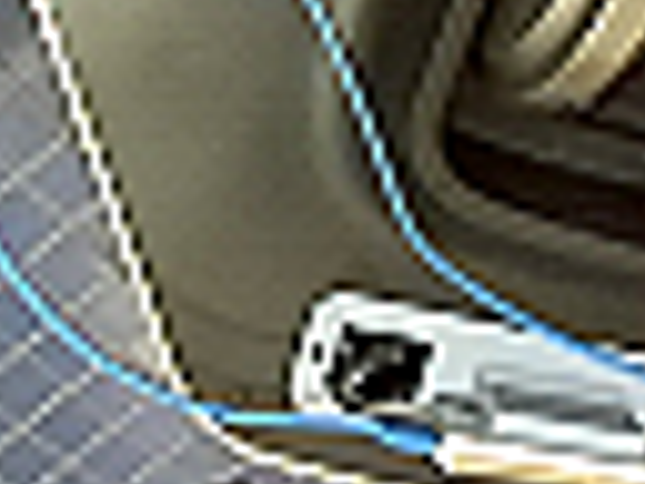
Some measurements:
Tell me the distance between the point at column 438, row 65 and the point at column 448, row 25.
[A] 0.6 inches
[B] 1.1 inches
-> A
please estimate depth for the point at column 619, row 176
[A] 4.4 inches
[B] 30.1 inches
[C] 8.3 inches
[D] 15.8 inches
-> D
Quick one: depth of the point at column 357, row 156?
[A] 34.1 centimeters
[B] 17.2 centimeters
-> A
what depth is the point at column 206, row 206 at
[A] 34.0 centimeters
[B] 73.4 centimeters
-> A
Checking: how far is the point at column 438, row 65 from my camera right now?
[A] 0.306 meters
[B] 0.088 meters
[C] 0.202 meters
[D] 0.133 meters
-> A
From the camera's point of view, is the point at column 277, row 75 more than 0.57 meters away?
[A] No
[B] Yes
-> A
